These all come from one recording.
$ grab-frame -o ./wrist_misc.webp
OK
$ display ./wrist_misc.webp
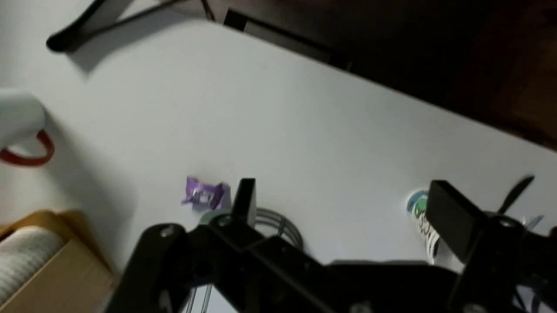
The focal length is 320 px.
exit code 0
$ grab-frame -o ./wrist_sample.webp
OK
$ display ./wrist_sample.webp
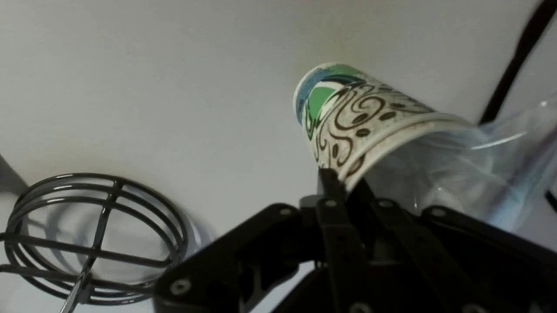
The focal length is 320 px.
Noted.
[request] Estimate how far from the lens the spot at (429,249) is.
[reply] Around 3.7 inches.
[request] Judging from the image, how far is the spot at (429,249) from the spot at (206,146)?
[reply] Around 9.2 inches.
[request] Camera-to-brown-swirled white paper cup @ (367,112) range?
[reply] Around 6.6 inches.
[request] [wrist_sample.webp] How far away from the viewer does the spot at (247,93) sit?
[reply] Around 10.6 inches.
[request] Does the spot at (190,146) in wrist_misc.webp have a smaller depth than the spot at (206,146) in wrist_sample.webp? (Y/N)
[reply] N.
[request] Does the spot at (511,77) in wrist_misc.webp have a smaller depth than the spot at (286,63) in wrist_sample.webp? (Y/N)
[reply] N.
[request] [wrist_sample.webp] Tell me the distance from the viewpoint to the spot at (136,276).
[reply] Around 15.1 inches.
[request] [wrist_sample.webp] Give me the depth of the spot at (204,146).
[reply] Around 11.6 inches.
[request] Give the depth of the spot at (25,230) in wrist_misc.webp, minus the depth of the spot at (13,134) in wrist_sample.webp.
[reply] 7.1 inches.
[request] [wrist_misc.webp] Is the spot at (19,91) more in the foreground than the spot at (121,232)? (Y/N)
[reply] Y.
